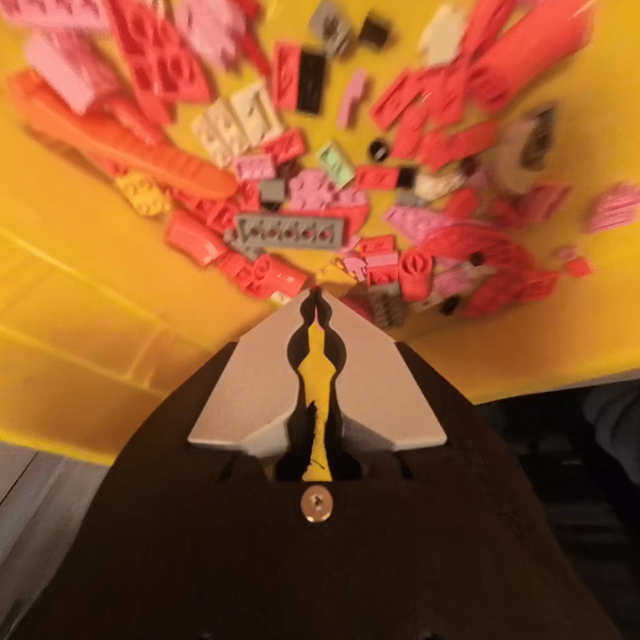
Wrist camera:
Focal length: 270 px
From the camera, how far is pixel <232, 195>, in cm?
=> From the lens, pixel <232, 195> is about 11.9 cm away.
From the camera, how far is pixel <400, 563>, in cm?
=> From the lens, pixel <400, 563> is about 4.3 cm away.
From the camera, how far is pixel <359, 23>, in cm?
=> From the lens, pixel <359, 23> is about 8.0 cm away.
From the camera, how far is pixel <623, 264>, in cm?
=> From the lens, pixel <623, 264> is about 13.5 cm away.
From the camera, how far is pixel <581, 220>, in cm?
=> From the lens, pixel <581, 220> is about 12.2 cm away.
